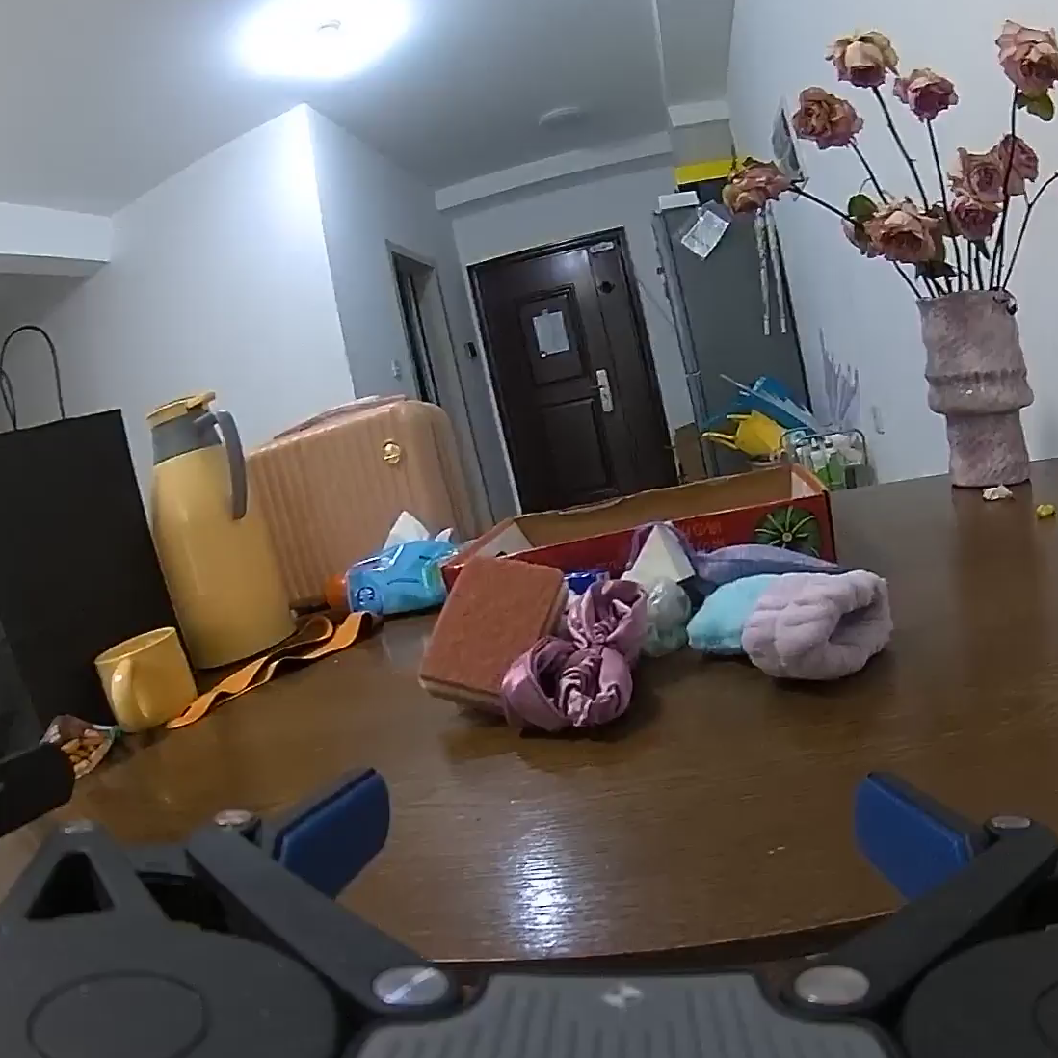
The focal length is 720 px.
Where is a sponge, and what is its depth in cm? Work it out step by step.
Position in the image: (503, 604)
Endpoints: (461, 702), (523, 561)
Apparent size = √((523 − 461)² + (702 − 561)²) = 154 px
Real size ≈ 10.4 cm
Distance from the camera = focal length × real size ÷ apparent size = 720 × 10.4 ÷ 154 = 48.6 cm
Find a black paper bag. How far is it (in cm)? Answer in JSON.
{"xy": [42, 561], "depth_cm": 53.2}
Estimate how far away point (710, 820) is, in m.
0.301
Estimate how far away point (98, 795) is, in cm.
44.4
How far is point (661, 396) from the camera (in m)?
5.021
